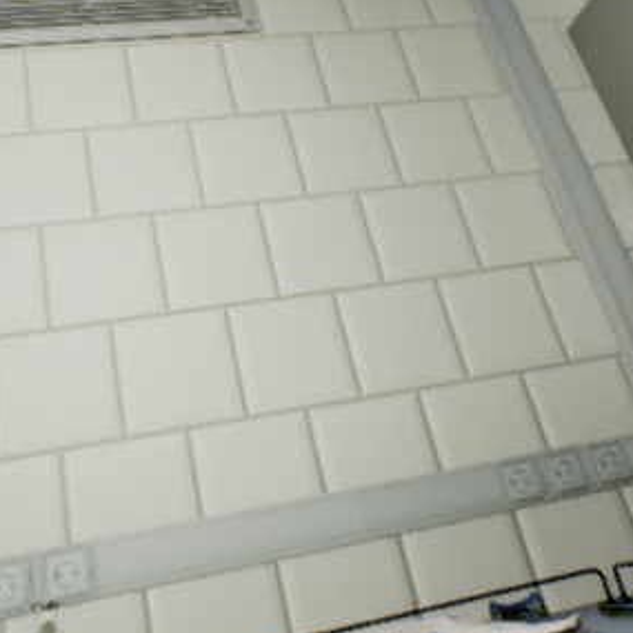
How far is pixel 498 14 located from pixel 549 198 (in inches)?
22.7

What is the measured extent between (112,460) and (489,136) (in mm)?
1248

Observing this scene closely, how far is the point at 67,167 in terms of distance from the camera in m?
1.58

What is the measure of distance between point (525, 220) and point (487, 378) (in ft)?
1.44

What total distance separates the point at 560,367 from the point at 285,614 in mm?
814

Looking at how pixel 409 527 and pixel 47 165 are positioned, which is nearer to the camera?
pixel 409 527

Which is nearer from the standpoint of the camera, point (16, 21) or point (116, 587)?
point (116, 587)

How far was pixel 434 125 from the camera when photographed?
187cm

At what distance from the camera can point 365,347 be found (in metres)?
1.59

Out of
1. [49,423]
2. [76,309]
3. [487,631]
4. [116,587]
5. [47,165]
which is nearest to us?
[487,631]

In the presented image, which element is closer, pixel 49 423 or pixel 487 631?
pixel 487 631

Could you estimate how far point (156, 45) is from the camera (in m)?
1.76

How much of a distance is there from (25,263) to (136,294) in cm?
25

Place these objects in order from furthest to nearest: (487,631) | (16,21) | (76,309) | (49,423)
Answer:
(16,21)
(76,309)
(49,423)
(487,631)

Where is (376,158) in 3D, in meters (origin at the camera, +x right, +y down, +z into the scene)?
(0.14, -0.40, 1.78)

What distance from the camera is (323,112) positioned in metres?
1.80

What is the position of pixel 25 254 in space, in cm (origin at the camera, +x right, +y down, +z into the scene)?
(-64, -14, 148)

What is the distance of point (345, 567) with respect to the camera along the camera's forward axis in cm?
142

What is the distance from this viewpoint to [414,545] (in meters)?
1.46

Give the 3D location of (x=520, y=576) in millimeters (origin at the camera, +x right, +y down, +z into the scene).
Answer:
(391, 503, 1493)

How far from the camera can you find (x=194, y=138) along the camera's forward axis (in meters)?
1.69

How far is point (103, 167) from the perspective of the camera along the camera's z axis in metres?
1.60

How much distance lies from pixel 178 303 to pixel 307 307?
0.29 m
